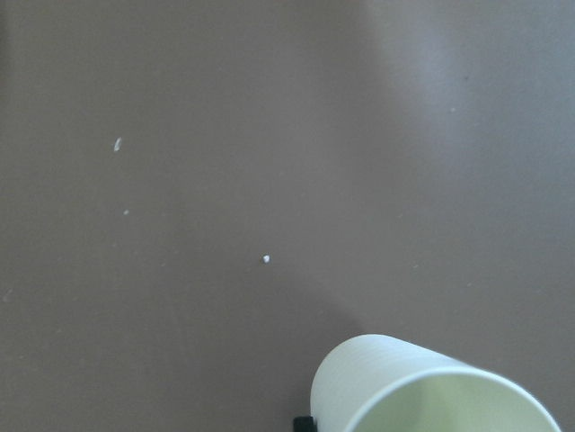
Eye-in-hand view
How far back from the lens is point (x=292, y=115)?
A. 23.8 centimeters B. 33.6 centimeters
A
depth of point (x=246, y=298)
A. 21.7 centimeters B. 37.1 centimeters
A
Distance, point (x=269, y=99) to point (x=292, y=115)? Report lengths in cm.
1.6 centimeters
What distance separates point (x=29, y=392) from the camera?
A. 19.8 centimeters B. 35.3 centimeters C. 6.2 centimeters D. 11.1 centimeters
A
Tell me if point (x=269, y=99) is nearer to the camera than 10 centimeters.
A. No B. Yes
A
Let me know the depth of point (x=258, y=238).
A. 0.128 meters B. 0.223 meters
B
